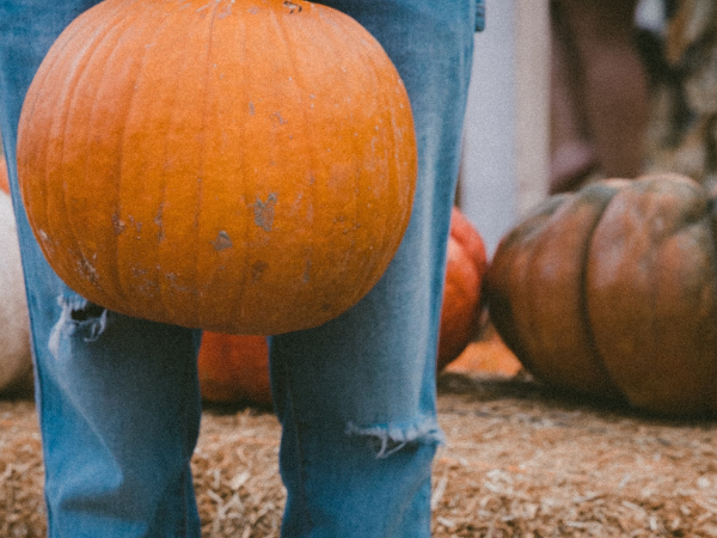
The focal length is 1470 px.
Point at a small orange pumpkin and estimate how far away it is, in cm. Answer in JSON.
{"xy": [216, 158], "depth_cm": 92.8}
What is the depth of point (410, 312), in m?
1.083
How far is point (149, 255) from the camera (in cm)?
94.4
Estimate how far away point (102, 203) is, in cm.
94.7
